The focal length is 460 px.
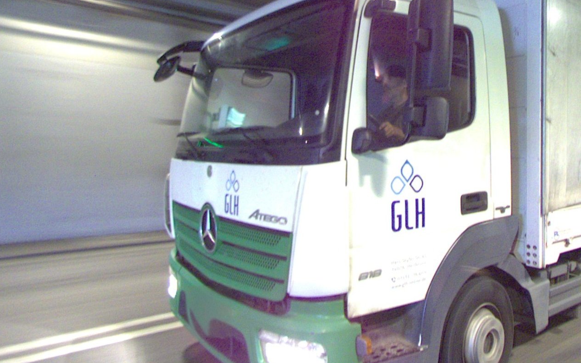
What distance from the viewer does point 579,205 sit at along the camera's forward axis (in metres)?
3.06

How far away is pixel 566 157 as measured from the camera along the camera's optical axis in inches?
115

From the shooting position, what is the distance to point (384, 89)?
224 centimetres

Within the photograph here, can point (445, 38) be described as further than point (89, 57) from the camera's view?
No

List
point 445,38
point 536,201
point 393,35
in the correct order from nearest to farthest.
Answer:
point 445,38 < point 393,35 < point 536,201

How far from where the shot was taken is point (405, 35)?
2.37m

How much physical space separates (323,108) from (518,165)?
211 cm

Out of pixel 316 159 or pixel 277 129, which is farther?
pixel 277 129

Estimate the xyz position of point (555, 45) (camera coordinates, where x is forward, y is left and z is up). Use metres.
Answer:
(2.84, -1.78, 0.88)

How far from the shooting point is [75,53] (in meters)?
8.33

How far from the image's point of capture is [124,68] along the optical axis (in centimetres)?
865

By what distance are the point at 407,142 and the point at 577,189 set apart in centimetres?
157

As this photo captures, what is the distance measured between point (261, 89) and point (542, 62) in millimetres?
2334

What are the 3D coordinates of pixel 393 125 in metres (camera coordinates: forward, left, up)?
(2.51, -0.58, 0.30)

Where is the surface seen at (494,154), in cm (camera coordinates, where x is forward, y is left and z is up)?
(279, -131, 17)

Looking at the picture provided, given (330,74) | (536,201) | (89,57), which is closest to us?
(536,201)

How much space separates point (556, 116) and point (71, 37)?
8.04 meters

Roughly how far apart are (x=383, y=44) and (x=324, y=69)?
227 cm

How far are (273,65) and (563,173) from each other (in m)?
2.58

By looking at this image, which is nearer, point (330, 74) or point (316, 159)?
point (316, 159)

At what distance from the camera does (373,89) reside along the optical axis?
2.32 m

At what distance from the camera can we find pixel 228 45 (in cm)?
387

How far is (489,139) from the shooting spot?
9.06 ft
